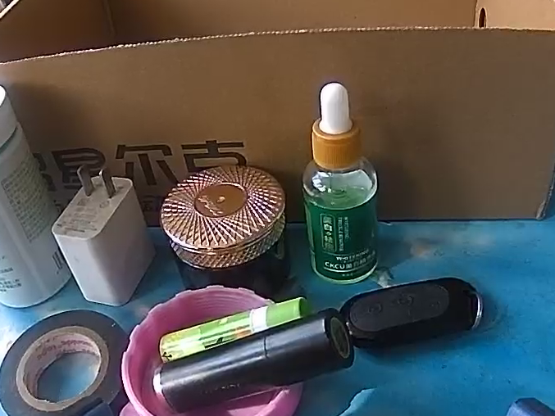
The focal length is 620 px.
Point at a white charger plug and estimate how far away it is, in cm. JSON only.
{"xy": [101, 235], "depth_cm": 27.4}
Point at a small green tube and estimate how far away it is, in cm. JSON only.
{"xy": [187, 341], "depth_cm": 25.9}
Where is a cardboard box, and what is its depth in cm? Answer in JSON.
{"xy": [183, 50], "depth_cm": 25.8}
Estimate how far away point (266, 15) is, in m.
0.465
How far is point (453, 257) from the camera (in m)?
0.311
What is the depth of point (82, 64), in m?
0.265
